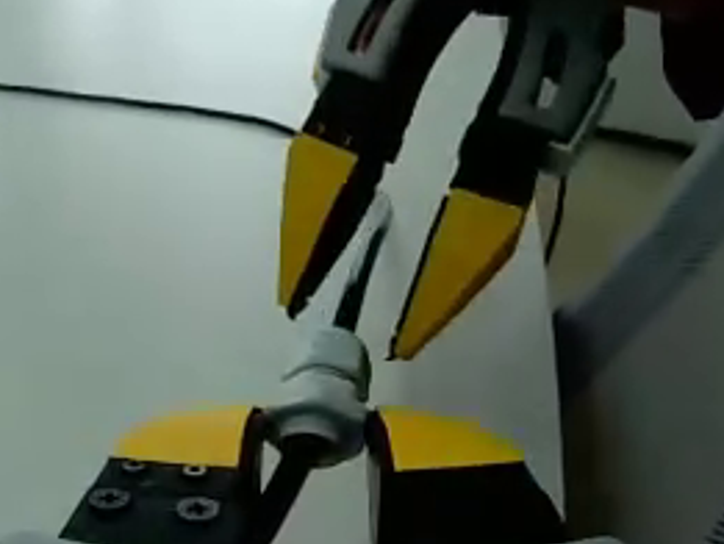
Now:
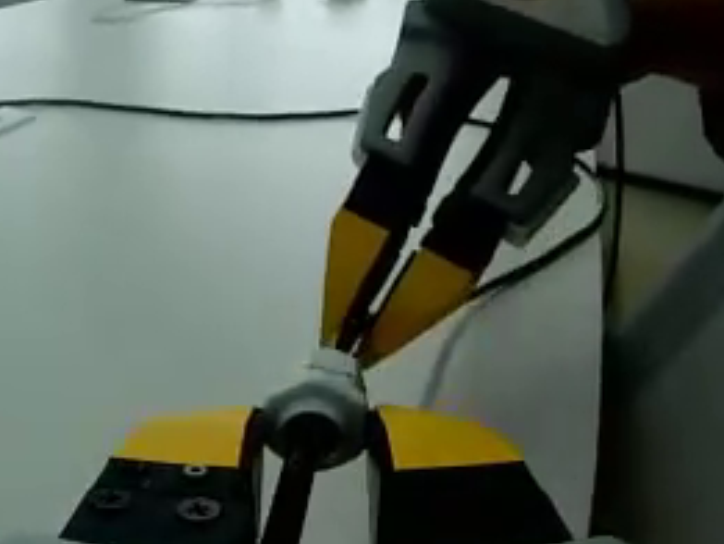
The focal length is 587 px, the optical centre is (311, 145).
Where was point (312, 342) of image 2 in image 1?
[234, 346]
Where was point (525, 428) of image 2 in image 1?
hidden
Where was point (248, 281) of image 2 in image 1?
[156, 277]
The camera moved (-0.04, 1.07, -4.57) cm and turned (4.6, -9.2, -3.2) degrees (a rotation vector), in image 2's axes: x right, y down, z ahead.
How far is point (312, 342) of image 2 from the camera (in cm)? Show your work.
In image 1: (234, 346)
Lens distortion: too large to triangulate
Depth ≈ 32.5 cm
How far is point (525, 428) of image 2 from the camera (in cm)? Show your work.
In image 1: hidden, so can't triangulate
Depth ≈ 26.5 cm
